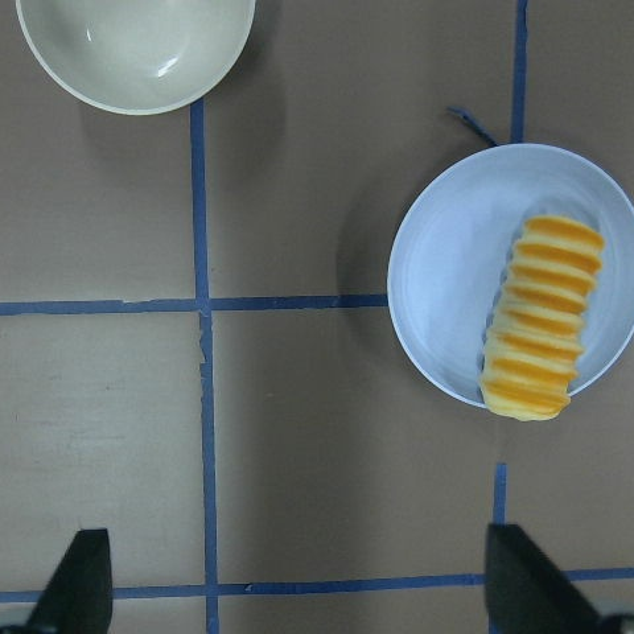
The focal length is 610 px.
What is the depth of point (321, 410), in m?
0.493
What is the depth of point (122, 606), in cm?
51.1
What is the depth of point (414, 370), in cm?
49.2
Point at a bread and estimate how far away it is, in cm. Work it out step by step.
Position in the image: (531, 349)
Endpoints: (515, 417), (567, 219)
Apparent span = √((567 − 515)² + (417 − 219)²) = 205 px
True span ≈ 14.8 cm
Depth = focal length × true span ÷ apparent span = 610 × 14.8 ÷ 205 = 44.0 cm
